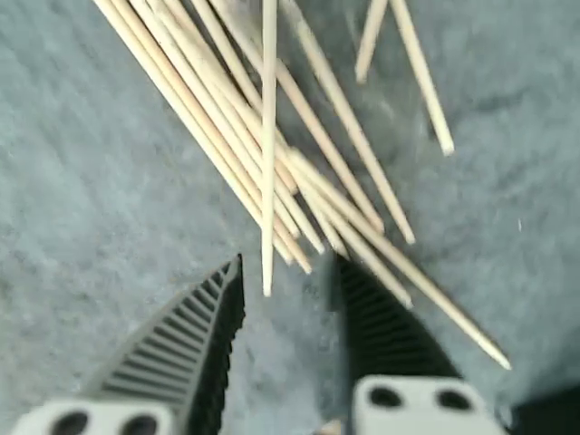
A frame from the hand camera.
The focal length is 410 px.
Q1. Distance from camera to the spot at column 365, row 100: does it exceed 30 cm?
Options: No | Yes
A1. No

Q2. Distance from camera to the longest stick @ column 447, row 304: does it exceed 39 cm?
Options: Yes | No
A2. No

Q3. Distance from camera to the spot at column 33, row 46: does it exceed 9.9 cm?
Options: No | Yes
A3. Yes

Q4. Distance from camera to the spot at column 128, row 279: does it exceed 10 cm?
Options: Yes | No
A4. Yes

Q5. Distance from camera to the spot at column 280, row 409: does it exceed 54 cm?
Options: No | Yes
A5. No

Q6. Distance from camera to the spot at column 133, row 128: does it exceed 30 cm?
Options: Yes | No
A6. No

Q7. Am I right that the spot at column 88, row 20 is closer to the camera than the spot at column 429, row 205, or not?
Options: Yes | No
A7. Yes

